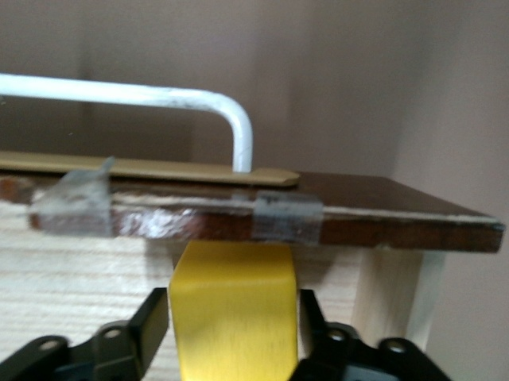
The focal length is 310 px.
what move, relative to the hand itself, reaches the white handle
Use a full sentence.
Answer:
For the tool tip to get to the white handle, move it 7.6 cm to the left, 10.5 cm up and 3.6 cm back.
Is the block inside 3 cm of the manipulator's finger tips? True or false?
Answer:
False
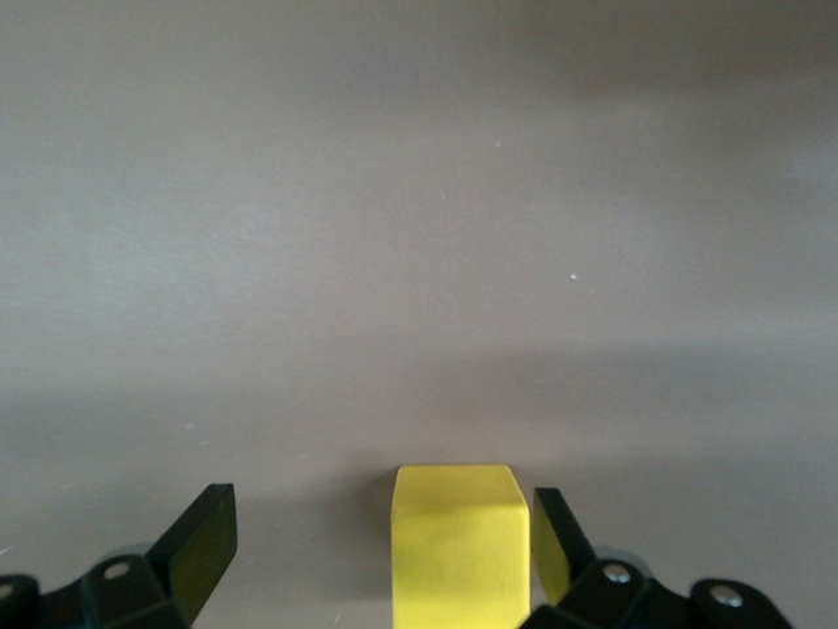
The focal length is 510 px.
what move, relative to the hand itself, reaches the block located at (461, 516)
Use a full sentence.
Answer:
For the tool tip to get to the block located at (461, 516), move it 2.5 cm to the right, 1.4 cm down and 1.5 cm forward.
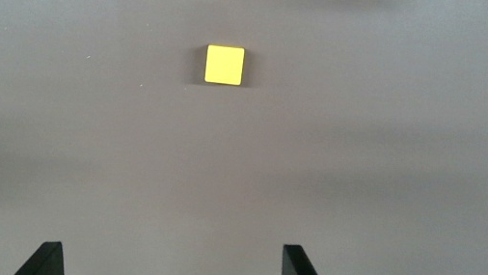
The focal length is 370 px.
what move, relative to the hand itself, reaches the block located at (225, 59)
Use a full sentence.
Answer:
For the tool tip to get to the block located at (225, 59), move it 4.7 cm to the right, 9.9 cm up and 36.4 cm forward.
